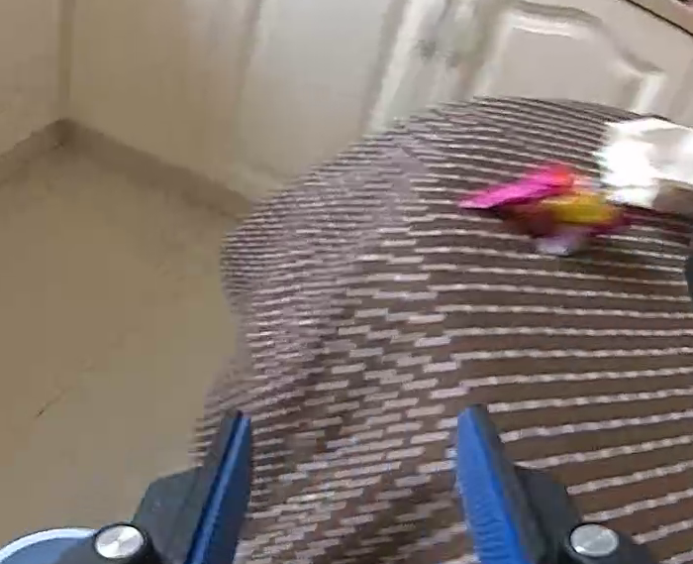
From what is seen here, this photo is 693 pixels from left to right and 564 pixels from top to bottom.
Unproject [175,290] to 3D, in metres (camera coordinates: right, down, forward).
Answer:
(-0.332, 0.018, 1.155)

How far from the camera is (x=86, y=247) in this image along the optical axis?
1167 mm

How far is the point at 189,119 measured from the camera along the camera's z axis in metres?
1.224

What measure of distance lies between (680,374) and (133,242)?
1.145 m

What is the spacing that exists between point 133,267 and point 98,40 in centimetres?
51.2

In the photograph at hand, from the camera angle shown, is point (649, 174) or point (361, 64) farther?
point (361, 64)

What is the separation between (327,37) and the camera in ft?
3.346

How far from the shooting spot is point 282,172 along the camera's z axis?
1.224m

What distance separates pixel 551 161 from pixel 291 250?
18.8cm

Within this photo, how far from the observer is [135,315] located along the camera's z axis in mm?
1084

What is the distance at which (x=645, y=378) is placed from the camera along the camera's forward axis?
236 mm

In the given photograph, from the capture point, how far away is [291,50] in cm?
105.6

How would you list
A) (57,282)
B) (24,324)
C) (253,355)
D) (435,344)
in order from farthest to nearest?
1. (57,282)
2. (24,324)
3. (253,355)
4. (435,344)

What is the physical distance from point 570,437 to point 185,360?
0.919 metres

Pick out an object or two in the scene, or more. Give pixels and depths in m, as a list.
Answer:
- paper (664, 166): 0.330 m
- wrapper (545, 205): 0.276 m

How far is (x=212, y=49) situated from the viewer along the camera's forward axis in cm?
110.8

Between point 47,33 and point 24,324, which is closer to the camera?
point 24,324

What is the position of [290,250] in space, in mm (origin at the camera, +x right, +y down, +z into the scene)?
(-39, -22, 430)
